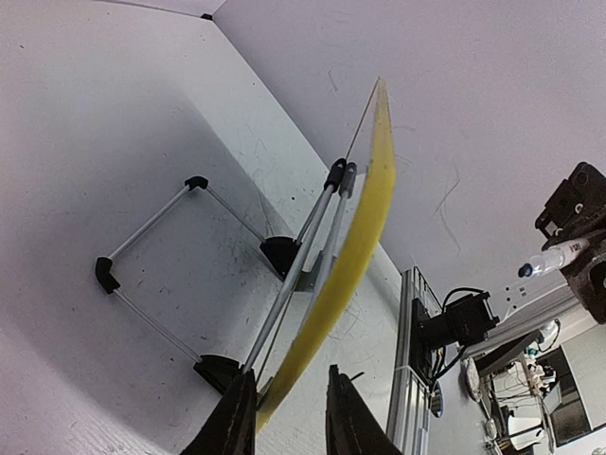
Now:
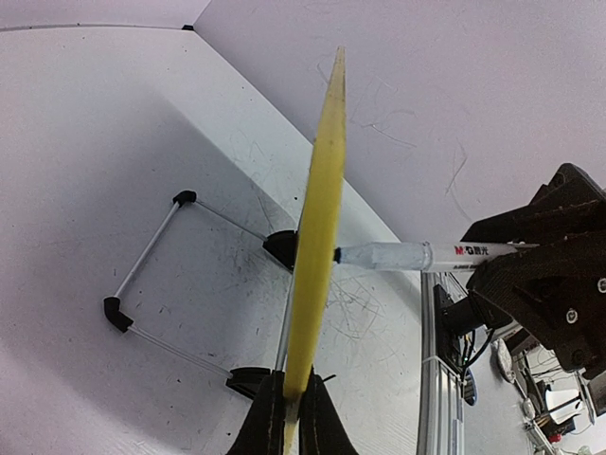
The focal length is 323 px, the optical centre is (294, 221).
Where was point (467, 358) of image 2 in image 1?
[437, 371]
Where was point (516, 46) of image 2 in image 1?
[522, 80]
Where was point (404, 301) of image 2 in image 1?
[384, 310]
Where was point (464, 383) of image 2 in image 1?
[432, 395]
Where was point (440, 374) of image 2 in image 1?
[411, 384]
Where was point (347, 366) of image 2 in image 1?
[325, 364]
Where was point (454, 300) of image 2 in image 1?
[431, 315]
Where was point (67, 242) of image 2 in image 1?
[78, 213]
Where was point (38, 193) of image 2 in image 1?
[53, 162]
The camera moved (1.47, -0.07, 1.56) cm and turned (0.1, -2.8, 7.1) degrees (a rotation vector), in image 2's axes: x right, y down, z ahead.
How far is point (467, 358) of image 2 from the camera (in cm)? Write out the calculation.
Match in image 1: (437, 371)
Lens distortion: too large to triangulate
Estimated depth ≈ 49.8 cm
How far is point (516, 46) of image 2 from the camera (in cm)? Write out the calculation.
Match in image 1: (522, 80)
Lens distortion: too large to triangulate
Estimated depth ≈ 44.6 cm
